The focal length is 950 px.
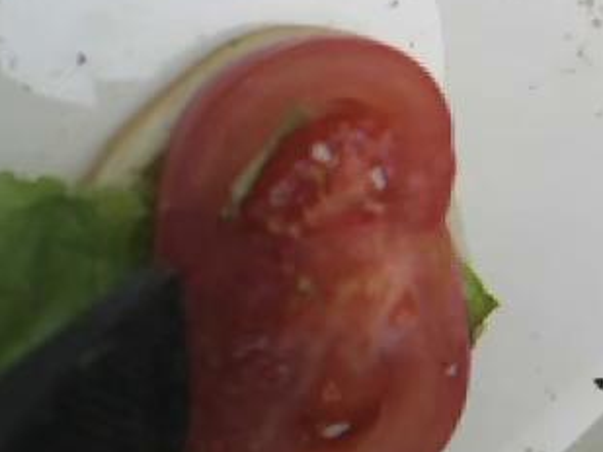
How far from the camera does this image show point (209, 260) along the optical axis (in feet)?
0.58

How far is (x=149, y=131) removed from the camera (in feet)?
0.59

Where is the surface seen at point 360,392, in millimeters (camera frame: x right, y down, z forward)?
(12, 32, 189)

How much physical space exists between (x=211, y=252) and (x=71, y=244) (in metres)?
0.02

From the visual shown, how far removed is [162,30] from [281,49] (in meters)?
0.03

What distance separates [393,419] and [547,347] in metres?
0.07

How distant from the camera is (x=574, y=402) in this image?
0.819ft

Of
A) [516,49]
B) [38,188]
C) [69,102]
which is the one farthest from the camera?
[516,49]

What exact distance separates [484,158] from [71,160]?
93 millimetres

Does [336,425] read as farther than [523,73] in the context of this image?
No

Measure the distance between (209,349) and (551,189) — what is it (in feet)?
0.32

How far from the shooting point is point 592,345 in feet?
0.81

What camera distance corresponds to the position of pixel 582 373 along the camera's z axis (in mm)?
249

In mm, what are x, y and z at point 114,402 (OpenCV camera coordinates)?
(-18, 17, 102)

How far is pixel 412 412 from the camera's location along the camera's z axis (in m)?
0.19

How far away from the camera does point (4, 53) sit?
7.13 inches

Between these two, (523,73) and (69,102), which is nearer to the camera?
(69,102)

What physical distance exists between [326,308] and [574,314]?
3.51 inches

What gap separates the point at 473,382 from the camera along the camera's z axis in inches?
9.31

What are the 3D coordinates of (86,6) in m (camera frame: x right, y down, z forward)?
(-0.040, -0.042, 0.184)

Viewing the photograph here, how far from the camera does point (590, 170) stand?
9.24 inches

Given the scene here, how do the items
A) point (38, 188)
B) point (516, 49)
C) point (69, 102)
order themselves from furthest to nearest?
point (516, 49), point (69, 102), point (38, 188)
